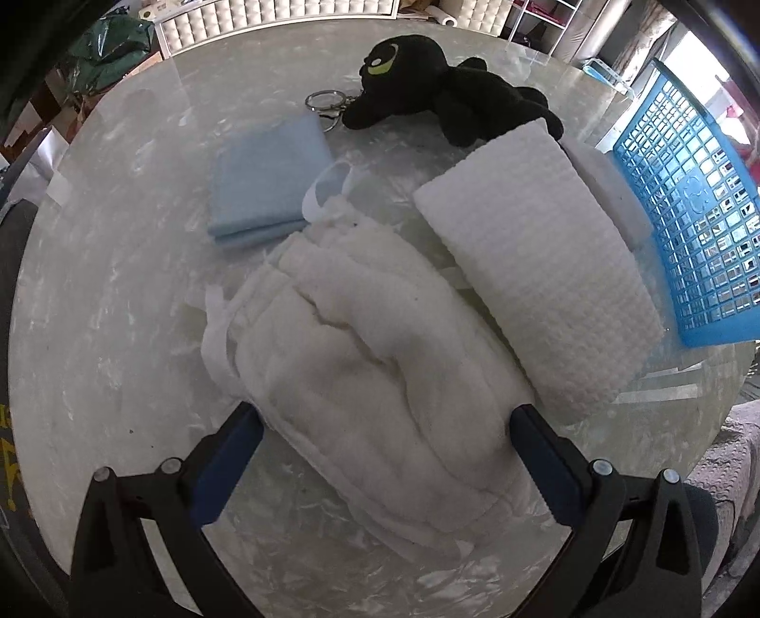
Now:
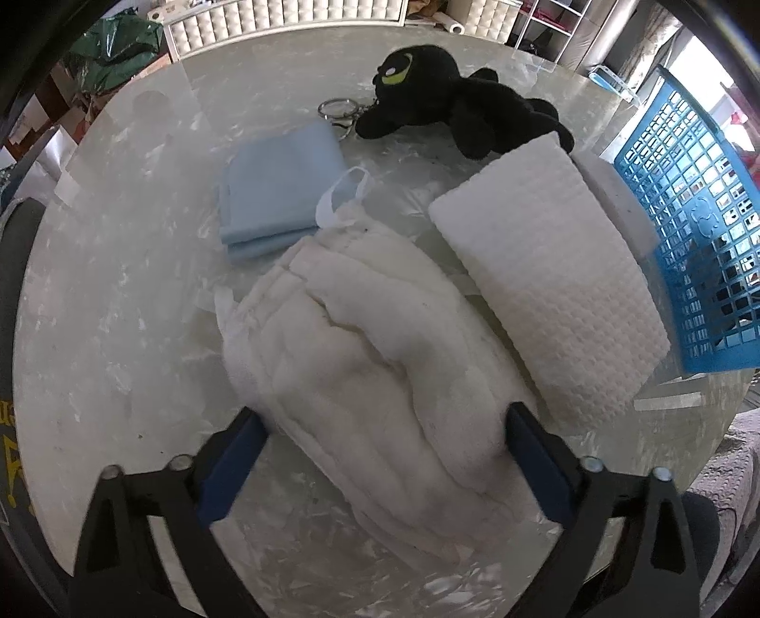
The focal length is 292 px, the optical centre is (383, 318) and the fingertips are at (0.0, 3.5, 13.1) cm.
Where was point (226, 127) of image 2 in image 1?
[215, 121]
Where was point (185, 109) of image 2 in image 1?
[176, 105]
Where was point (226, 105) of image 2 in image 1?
[216, 100]
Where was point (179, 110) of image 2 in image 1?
[169, 106]
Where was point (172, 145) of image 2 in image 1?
[162, 141]
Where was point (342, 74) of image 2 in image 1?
[331, 67]
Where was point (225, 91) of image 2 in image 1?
[215, 87]
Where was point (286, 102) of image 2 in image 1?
[275, 96]
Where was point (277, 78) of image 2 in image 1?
[267, 72]
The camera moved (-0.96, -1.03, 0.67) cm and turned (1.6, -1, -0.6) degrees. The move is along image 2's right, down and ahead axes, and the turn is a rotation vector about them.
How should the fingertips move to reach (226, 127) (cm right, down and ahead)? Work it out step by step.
In image 1: (215, 121)
Lens distortion: too large to triangulate
Depth by eye: about 14.2 cm
Right of the camera: about -10.5 cm
Down from the camera: about -12.8 cm
From the fingertips = (right, down, depth) - fingertips = (-10.5, -12.8, 14.2) - (0.0, 3.5, 13.1) = (-10.5, -16.3, 1.1) cm
Is that point where the fingertips would close? no
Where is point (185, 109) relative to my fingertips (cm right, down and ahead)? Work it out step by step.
In image 1: (176, 105)
Lens distortion: too large to triangulate
Depth by eye: about 14.1 cm
Right of the camera: about -15.3 cm
Down from the camera: about -16.2 cm
From the fingertips = (right, down, depth) - fingertips = (-15.3, -16.2, 14.1) - (0.0, 3.5, 13.1) = (-15.3, -19.7, 1.0) cm
Is that point where the fingertips would close? no
